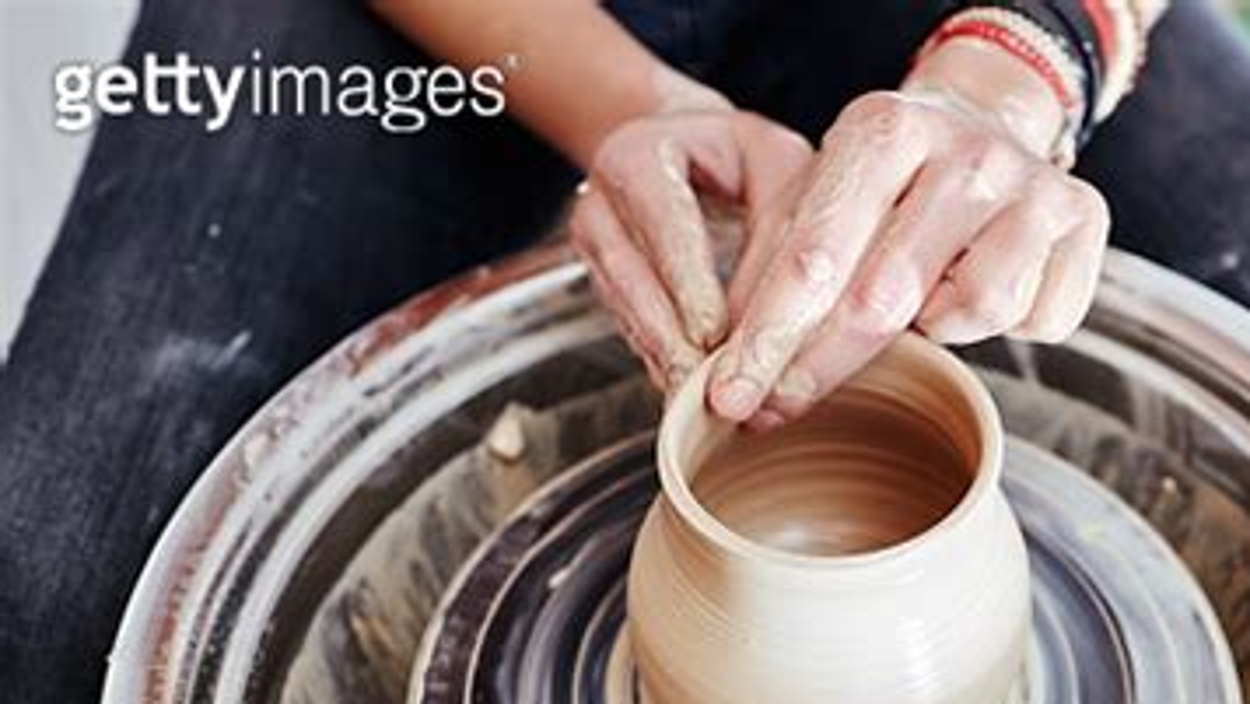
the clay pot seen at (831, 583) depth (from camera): 92 cm
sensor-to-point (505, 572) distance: 108 cm
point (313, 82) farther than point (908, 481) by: 23 cm
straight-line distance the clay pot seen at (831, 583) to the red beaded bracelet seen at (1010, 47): 29 cm
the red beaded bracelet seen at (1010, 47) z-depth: 111 cm
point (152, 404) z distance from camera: 117 cm
